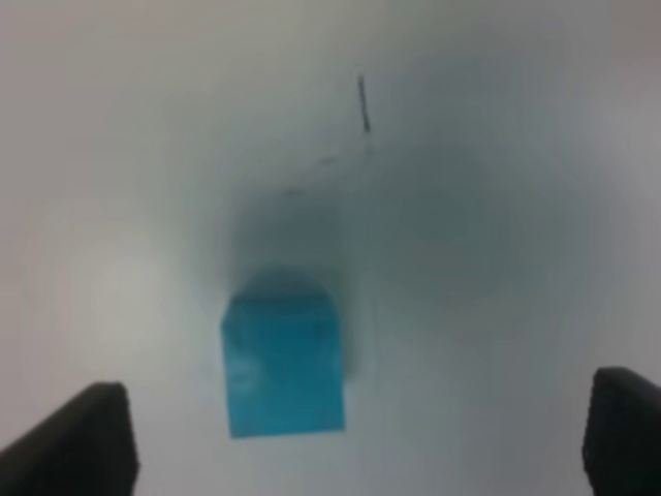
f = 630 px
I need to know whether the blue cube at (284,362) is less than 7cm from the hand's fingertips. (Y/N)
N.
